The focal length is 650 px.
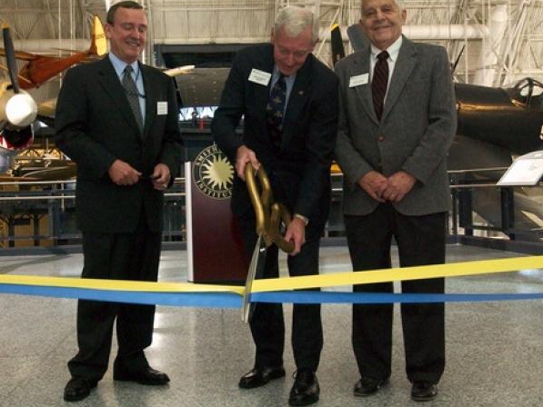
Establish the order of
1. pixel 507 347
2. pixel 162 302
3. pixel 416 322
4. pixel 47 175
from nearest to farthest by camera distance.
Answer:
pixel 162 302 → pixel 416 322 → pixel 507 347 → pixel 47 175

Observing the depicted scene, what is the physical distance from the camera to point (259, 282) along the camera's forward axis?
1755 mm

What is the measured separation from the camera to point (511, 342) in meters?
3.12

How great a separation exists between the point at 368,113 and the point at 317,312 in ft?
2.53

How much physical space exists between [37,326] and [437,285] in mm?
2414

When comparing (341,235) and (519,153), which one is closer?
(519,153)

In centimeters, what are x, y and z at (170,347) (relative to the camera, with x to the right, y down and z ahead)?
(-50, 71, 319)

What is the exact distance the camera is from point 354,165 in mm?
2410

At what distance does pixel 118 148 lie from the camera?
8.25ft

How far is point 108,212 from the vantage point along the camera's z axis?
8.13ft

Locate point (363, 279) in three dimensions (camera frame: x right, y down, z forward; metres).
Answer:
(0.24, 0.20, 1.73)

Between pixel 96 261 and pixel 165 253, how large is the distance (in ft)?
21.0

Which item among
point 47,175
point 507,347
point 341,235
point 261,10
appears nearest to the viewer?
point 507,347

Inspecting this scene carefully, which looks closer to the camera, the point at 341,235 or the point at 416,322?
the point at 416,322

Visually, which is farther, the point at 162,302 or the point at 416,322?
the point at 416,322

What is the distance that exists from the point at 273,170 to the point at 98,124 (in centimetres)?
71

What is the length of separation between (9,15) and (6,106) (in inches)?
506

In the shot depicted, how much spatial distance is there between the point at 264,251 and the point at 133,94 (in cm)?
90

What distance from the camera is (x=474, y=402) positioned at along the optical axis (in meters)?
2.25

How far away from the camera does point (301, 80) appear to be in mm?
2369

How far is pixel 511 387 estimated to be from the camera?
7.93 feet

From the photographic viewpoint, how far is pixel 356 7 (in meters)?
18.8

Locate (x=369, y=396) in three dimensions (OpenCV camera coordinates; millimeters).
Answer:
(350, 689, 2348)
